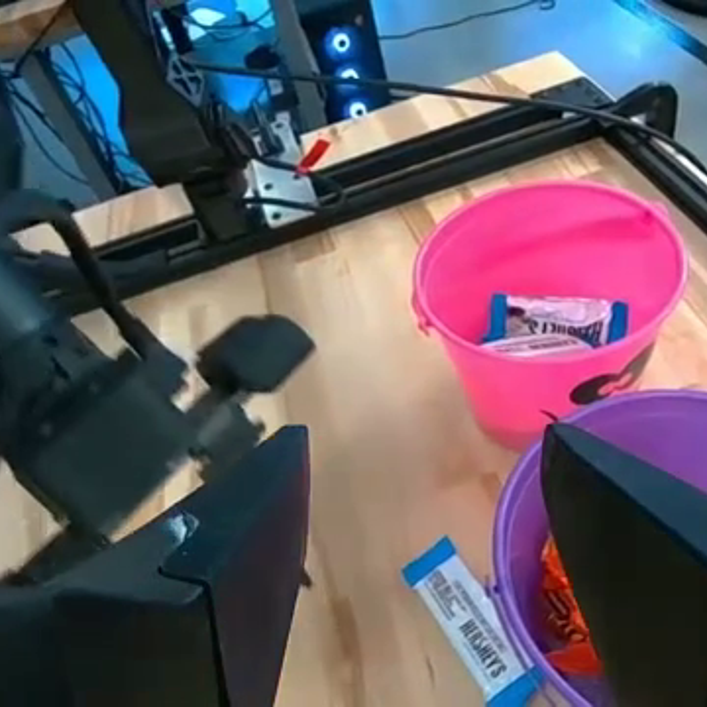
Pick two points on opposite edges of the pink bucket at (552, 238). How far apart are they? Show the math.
Physical span ~ 14.4 cm
Edge pixels: (447, 351), (674, 229)
Span in pixels = sqrt((674 - 447)**2 + (351 - 229)**2) = 258 px
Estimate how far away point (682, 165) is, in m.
0.54
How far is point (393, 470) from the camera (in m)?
0.42
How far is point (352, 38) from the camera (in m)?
2.06
